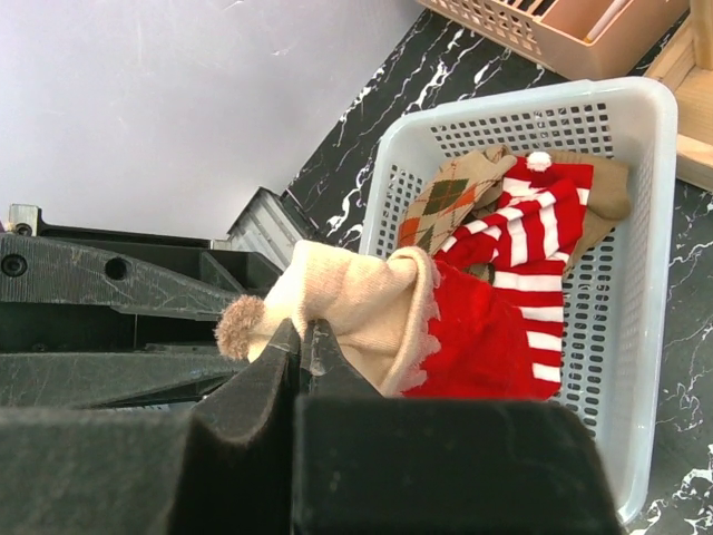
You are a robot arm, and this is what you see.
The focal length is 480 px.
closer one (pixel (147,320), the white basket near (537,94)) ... Pixel (147,320)
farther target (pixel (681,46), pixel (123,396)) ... Pixel (681,46)
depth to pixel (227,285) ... 18.4 centimeters
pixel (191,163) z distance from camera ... 65.9 centimeters
